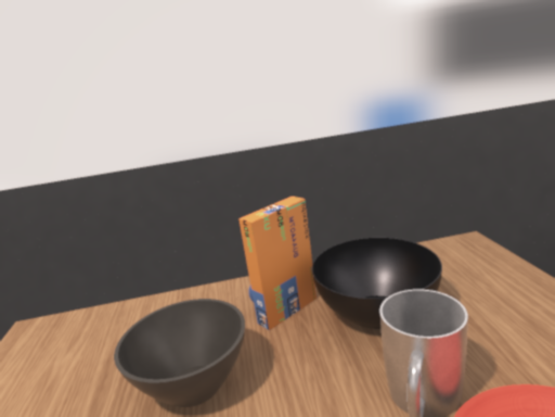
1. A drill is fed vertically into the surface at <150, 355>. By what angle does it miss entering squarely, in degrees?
59
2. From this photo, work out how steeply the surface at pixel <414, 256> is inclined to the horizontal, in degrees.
75
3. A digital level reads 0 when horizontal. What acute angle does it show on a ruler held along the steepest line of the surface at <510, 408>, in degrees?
36
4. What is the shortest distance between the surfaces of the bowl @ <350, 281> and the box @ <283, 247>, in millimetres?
11
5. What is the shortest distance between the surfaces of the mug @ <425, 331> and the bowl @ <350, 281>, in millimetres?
22
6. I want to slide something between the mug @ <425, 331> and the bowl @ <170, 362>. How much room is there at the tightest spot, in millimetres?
136
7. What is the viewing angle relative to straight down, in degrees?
71
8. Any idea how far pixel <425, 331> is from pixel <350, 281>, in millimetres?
165
